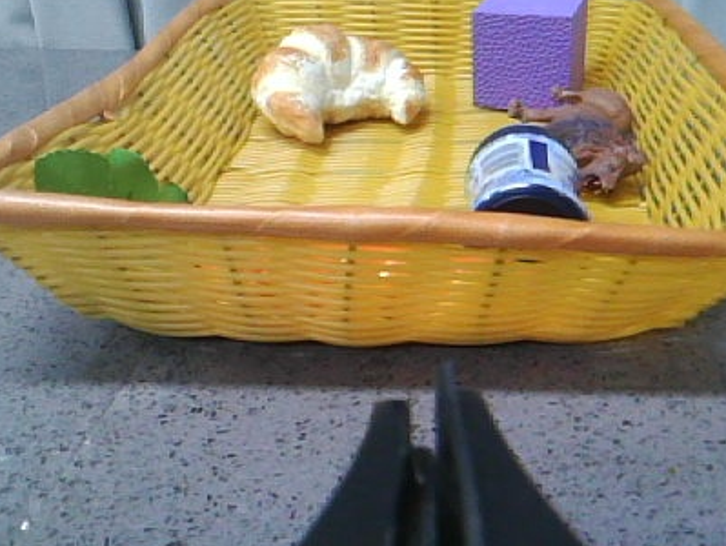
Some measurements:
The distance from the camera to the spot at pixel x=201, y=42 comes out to 20.5 inches.
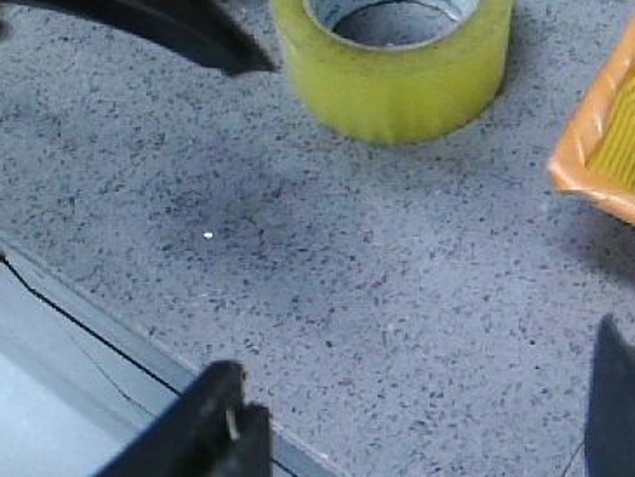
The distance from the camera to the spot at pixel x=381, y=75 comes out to 14.0 inches.
